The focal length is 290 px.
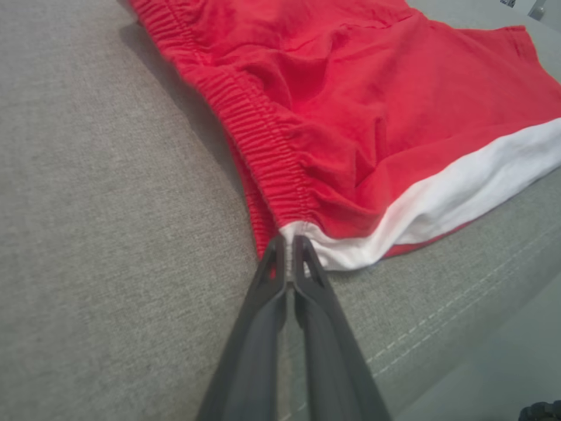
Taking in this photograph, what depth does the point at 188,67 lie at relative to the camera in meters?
0.131

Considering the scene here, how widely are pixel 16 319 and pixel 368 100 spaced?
0.583 ft

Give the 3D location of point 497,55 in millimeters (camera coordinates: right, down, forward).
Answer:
(178, -128, 225)

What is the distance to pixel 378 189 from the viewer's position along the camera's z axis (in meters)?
0.129

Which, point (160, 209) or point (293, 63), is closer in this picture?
point (160, 209)

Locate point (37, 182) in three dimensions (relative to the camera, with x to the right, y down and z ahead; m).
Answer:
(-0.095, -0.011, 0.114)

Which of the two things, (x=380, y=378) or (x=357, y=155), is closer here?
(x=380, y=378)

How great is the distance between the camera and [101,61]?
15.9cm

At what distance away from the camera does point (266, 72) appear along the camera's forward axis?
129 millimetres

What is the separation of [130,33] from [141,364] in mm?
186

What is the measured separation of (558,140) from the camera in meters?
0.176

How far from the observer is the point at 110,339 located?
9.3cm

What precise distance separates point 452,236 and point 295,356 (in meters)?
0.099

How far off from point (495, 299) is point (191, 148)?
0.164m

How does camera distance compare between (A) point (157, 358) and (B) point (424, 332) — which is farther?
(B) point (424, 332)

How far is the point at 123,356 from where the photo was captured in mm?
91

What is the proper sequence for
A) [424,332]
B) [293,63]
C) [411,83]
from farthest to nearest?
1. [411,83]
2. [293,63]
3. [424,332]

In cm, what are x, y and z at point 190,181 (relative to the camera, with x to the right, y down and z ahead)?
(-3.8, -1.2, 12.6)

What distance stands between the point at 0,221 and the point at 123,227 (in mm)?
42

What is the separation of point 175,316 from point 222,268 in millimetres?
23

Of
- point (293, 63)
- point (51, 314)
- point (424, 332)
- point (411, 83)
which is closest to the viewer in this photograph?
point (51, 314)

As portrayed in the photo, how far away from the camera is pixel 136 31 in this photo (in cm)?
18.1

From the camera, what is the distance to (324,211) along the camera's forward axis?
0.117 meters
